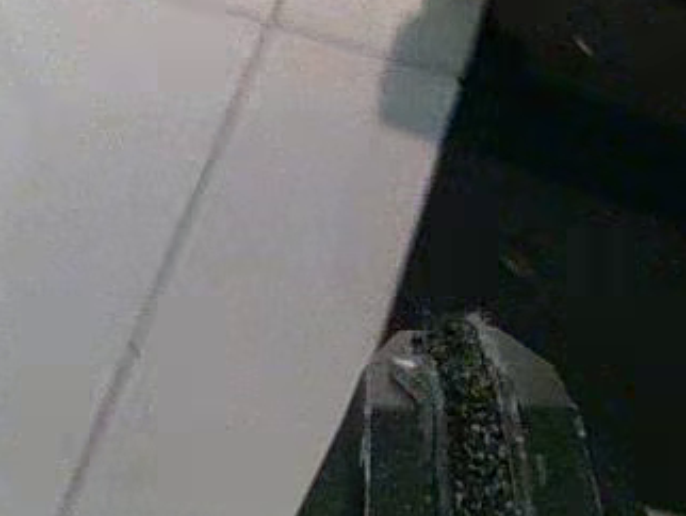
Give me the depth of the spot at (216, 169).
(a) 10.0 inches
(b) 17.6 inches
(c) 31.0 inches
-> (c)
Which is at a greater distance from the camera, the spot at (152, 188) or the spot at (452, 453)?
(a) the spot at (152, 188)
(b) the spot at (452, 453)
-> (a)
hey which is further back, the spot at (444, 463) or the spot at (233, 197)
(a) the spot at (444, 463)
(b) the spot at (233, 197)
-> (b)
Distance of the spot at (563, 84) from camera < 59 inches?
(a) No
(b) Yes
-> (b)
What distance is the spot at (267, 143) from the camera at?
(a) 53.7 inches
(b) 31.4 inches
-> (b)
